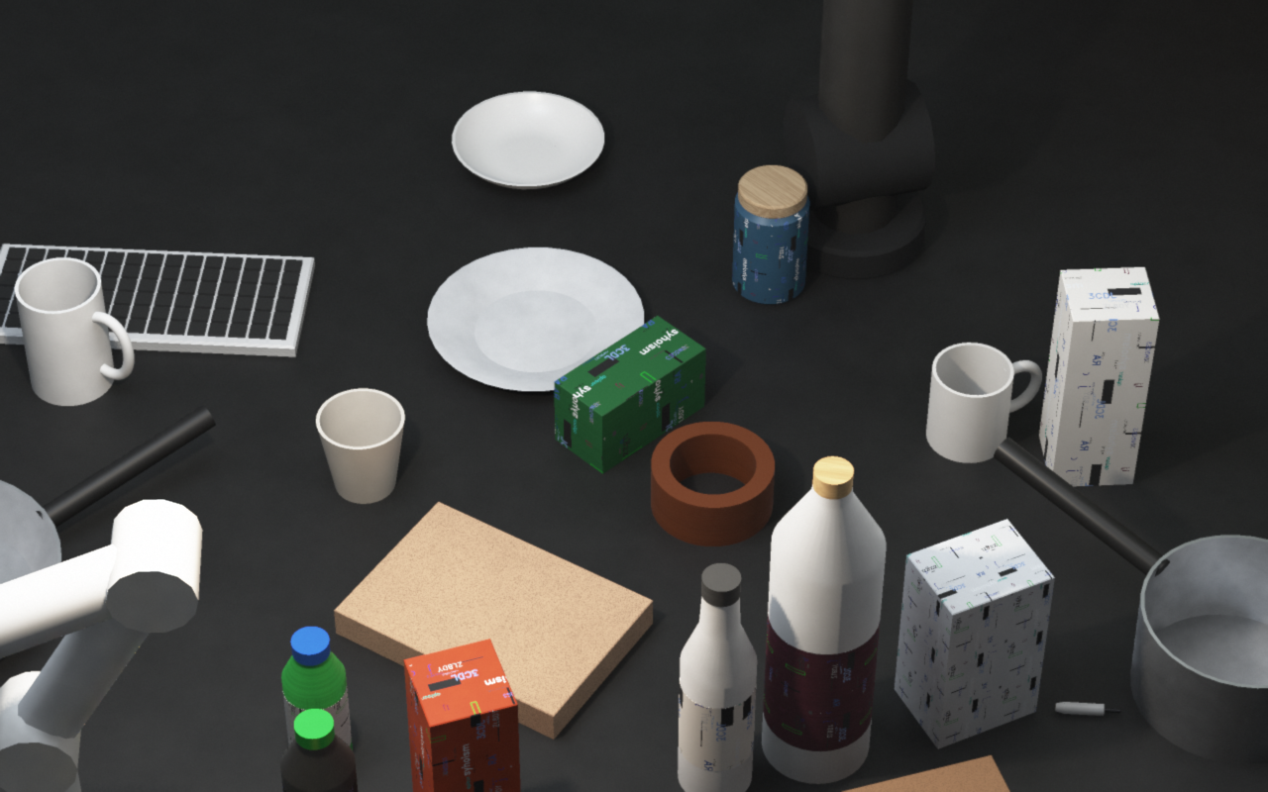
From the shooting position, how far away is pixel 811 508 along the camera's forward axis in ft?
7.62

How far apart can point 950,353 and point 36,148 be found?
963 millimetres

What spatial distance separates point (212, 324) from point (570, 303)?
0.34 metres

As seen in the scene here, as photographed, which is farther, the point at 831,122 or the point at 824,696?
the point at 831,122

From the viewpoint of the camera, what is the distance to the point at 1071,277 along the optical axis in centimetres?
264.5

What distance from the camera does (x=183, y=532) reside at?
2.20 m

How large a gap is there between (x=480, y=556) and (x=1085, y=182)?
0.80 meters

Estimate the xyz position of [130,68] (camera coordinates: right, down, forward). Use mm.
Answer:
(-520, -338, 3184)

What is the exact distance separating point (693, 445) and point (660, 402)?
5.8 centimetres

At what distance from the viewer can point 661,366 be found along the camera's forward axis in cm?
274.7

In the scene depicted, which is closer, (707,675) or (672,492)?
(707,675)

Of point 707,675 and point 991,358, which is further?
point 991,358

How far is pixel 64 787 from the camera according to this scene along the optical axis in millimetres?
2311

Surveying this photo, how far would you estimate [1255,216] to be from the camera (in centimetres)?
301.7

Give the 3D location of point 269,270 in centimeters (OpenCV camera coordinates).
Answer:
(-34.5, -11.9, 292.8)

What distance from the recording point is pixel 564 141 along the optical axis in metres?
3.09

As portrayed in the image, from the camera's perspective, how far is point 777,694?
244.3 cm
